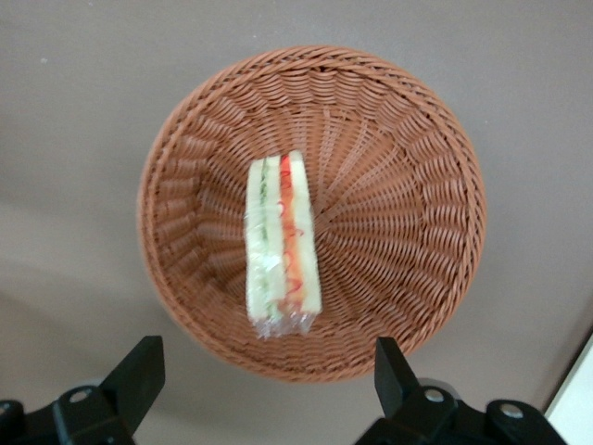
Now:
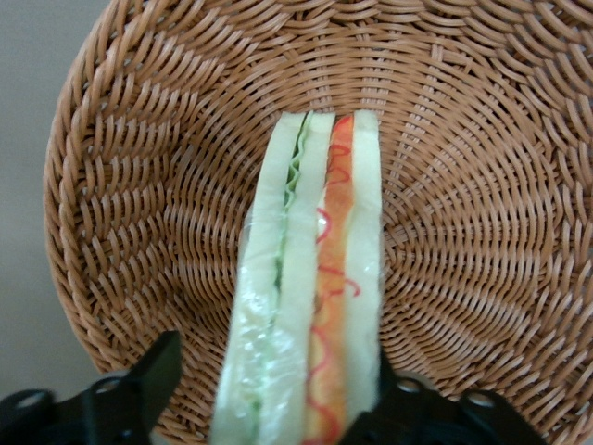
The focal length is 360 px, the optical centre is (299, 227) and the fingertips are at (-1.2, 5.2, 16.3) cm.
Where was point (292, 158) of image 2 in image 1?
[261, 181]
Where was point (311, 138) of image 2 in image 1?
[270, 170]
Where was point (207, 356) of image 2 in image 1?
[237, 311]
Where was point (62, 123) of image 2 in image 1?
[145, 188]
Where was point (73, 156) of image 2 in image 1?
[151, 203]
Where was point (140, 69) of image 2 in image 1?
[177, 154]
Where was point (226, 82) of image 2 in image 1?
[220, 150]
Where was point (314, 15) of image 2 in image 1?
[258, 108]
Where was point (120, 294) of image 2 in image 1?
[183, 277]
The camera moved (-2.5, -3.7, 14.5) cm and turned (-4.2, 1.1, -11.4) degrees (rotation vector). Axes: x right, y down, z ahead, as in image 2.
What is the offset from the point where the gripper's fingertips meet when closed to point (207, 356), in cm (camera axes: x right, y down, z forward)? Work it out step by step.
Match in image 1: (237, 311)
Lens distortion: small
Corrected for the turn = (237, 311) rotated by (4.2, -1.1, 11.4) degrees = (218, 270)
Disparity in y = 270 - 356 = -86 px
Pixels from centre = 270 - 227 = 43 px
Depth = (focal length * move down - pixels from centre * move ahead) / disparity = (360 * (-3.7) - 43 * 14.5) / (-86) = (-1332 - 623.5) / (-86) = -1955.5 / (-86) = 22.7 cm
Right of the camera = (x - centre x) * depth / focal length = (207 - 299) * 22.7 / 360 = -5.8 cm
Down from the camera = (y - centre y) * depth / focal length = (356 - 227) * 22.7 / 360 = 8.1 cm
From the fingertips = (right, down, depth) - fingertips = (-5.8, 8.1, 22.7) - (-1.2, 5.2, 16.3) = (-4.6, 2.9, 6.4) cm
Between the fingers? no
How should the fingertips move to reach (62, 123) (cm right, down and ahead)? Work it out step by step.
Match in image 1: (145, 188)
Lens distortion: small
Corrected for the turn = (145, 188) rotated by (4.2, -1.1, 11.4) degrees = (148, 130)
Disparity in x = 148 - 62 = 86 px
Pixels from centre = 148 - 299 = -151 px
Depth = (focal length * move right - pixels from centre * move ahead) / disparity = (360 * (-2.5) - (-151) * 14.5) / 86 = (-900 - (-2189.5)) / 86 = 1289.5 / 86 = 15.0 cm
Right of the camera = (x - centre x) * depth / focal length = (62 - 299) * 15.0 / 360 = -9.9 cm
Down from the camera = (y - centre y) * depth / focal length = (123 - 227) * 15.0 / 360 = -4.3 cm
From the fingertips = (right, down, depth) - fingertips = (-9.9, -4.3, 15.0) - (-1.2, 5.2, 16.3) = (-8.7, -9.5, -1.3) cm
Between the fingers? no
